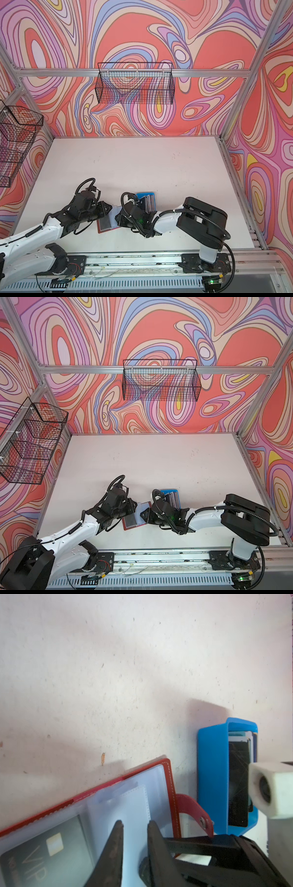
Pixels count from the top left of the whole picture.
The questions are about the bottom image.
Input: Please say if the blue tray located at 212,772 is on the left or right of the tool.
A) left B) right
Output: B)
Input: If the gripper were to line up with the credit cards located at 238,783, would it shift left or right?
A) left B) right
Output: B)
Input: Would the gripper still be short of the blue tray located at 212,772 after advancing 2 inches in the direction it points?
A) No B) Yes
Output: B)
Input: Give the depth of the credit cards located at 238,783 relative to the camera.
A) 8 inches B) 4 inches C) 2 inches
Output: A)
